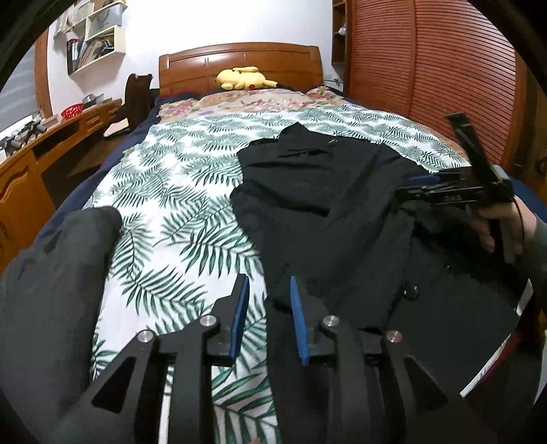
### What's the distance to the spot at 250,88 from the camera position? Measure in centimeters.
136.8

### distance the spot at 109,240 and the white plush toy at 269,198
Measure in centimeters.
White plush toy not found

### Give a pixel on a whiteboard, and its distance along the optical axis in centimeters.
Whiteboard not found

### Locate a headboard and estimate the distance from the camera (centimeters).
239,61, 137.0 cm

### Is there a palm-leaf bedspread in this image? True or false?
True

